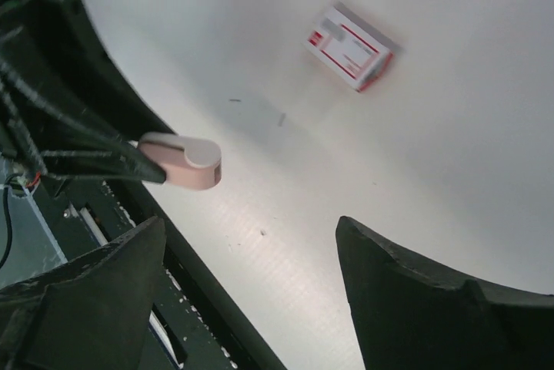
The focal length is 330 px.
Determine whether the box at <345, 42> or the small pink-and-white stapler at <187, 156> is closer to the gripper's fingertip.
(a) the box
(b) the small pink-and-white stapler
(b) the small pink-and-white stapler
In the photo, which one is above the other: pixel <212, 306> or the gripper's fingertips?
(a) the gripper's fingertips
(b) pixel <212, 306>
(a) the gripper's fingertips
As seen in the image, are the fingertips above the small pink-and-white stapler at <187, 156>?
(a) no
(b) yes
(a) no
